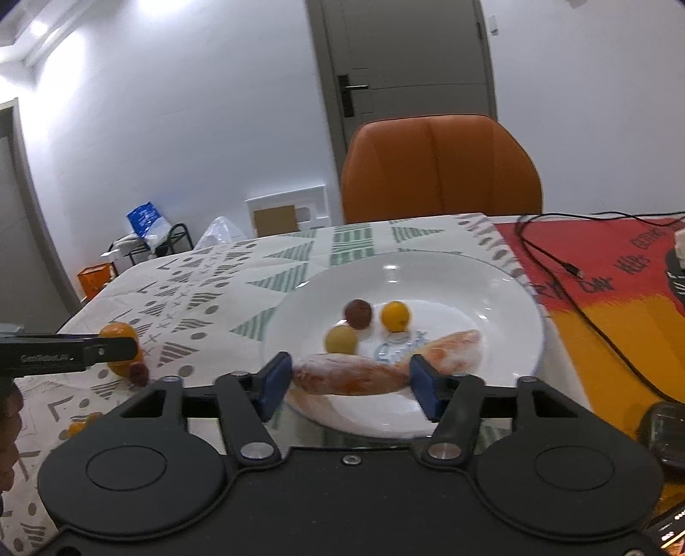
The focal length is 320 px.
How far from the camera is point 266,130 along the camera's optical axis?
1.509m

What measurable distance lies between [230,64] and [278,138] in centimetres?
52.6

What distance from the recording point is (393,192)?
26.78 inches

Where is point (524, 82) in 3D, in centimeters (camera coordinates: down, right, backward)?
(-83.0, 71.4, -99.1)

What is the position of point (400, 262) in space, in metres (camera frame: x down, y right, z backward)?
(-0.019, 0.046, -0.301)

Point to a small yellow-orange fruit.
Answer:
[395, 315]

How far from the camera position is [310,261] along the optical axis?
0.405m

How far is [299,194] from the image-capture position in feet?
5.422

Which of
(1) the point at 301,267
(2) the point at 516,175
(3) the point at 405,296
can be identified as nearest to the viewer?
(3) the point at 405,296

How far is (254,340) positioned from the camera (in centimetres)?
28.2

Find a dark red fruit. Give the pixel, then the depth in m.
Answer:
[358,313], 0.262 m

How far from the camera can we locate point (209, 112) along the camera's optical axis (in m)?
1.454

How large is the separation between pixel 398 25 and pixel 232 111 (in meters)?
0.978

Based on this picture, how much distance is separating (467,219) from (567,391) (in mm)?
333

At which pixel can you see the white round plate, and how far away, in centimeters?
(505, 300), 23.0 centimeters

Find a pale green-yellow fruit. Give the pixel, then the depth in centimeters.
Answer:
(341, 339), 23.2 centimeters

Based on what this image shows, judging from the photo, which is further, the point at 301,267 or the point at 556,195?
the point at 556,195

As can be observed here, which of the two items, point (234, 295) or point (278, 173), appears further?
point (278, 173)

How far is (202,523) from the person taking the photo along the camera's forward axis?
3.5 centimetres

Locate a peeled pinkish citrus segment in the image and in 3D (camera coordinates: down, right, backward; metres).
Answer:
[349, 377], at (0.037, -0.001, -0.122)

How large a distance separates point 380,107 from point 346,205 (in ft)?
3.471

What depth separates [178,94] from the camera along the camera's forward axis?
1.390 m
